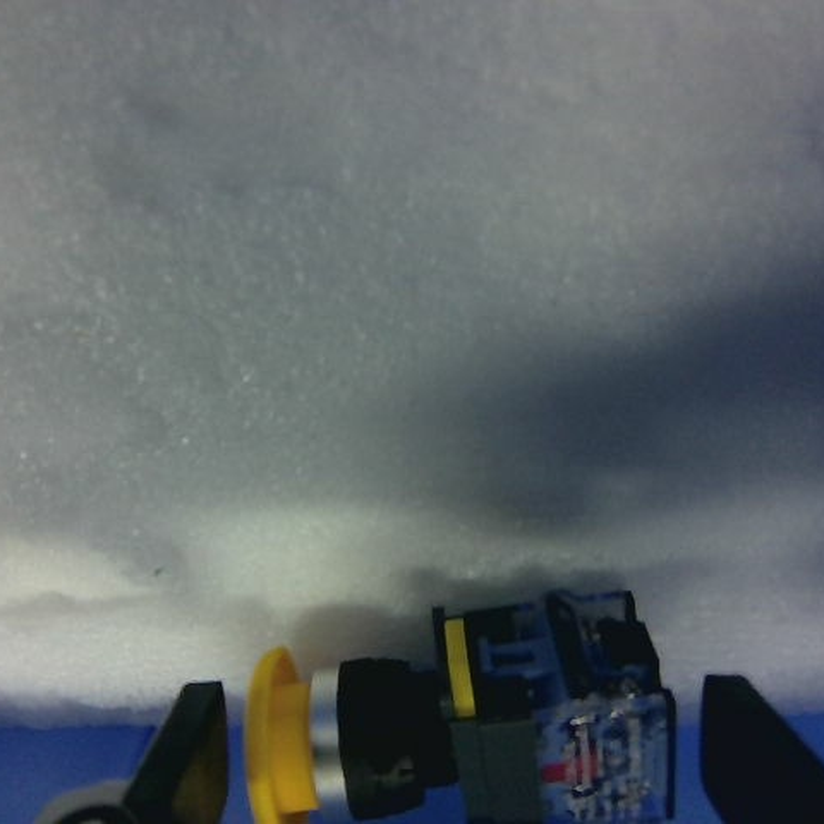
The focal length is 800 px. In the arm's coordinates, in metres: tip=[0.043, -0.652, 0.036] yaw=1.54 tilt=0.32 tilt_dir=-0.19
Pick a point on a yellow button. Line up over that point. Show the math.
Yellow button: pixel (459, 721)
Where the gripper would land: (457, 700)
Offset right in the picture ≈ 0.000 m
Offset up in the picture ≈ 0.010 m (measured parallel to the ground, though from here the point appears below the landing spot)
Picture right, in the arm's axes = (cos(yaw), sin(yaw)) = (cos(1.54), sin(1.54)) = (0.031, 1.000)
Picture up, in the arm's axes = (-sin(yaw), cos(yaw)) = (-1.000, 0.031)
Move = offset right * picture right + offset up * picture up = 0.000 * (0.031, 1.000) + 0.010 * (-1.000, 0.031) = (-0.010, 0.000) m
New position = tip + move = (0.043, -0.652) + (-0.010, 0.000) = (0.033, -0.652) m
Length of the move = sqrt((-0.010)^2 + 0.000^2) = 0.010 m
Lined up already (within 0.02 m)? 0.010 < 0.02, so yes
